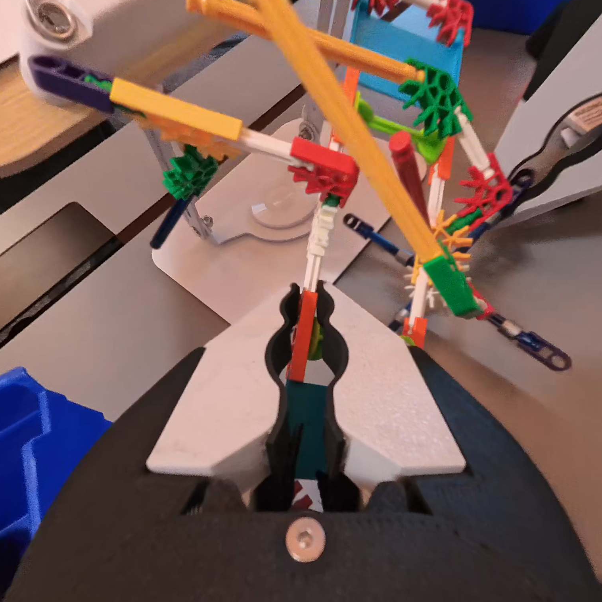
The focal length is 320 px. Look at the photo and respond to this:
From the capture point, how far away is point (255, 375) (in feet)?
0.275

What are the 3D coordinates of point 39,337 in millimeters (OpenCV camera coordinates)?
(-222, 33, 276)

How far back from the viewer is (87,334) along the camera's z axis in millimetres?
268

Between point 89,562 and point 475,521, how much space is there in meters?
0.063

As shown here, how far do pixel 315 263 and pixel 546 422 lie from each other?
0.162 metres

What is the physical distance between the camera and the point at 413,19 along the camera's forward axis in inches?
16.62

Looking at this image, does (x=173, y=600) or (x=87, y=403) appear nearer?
(x=173, y=600)

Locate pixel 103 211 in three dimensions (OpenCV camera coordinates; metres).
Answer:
(-0.207, -0.093, 0.348)

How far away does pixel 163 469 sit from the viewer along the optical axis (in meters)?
0.062

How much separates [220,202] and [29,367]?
0.696 feet

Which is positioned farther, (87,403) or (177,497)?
(87,403)

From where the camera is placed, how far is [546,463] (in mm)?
163

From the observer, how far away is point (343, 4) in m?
0.208

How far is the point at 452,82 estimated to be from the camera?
13.0 centimetres

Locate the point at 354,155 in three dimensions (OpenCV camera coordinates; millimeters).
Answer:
(14, -36, 82)

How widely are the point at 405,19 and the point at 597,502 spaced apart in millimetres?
535

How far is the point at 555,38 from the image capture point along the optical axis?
0.149m

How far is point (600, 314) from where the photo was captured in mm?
197

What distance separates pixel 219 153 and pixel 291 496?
0.396 feet

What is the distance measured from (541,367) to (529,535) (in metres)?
0.176
